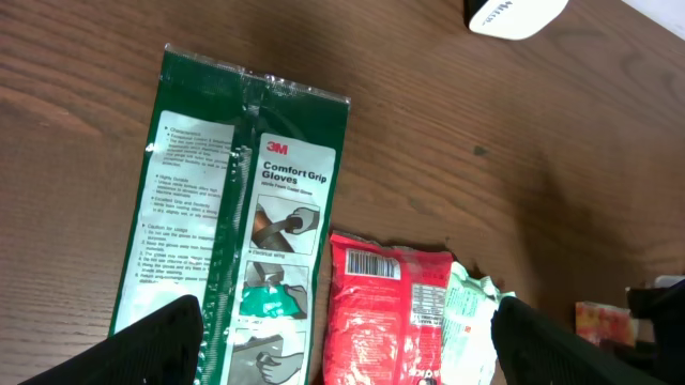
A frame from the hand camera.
Q1. Would a small leftward step of the gripper, as seen by the wrist camera, shrink its side-to-side gap to the green glove pack?
A1. Yes

Q2. Answer true or false: the red packet at column 391, row 310 is to the right of the green glove pack.
A2. True

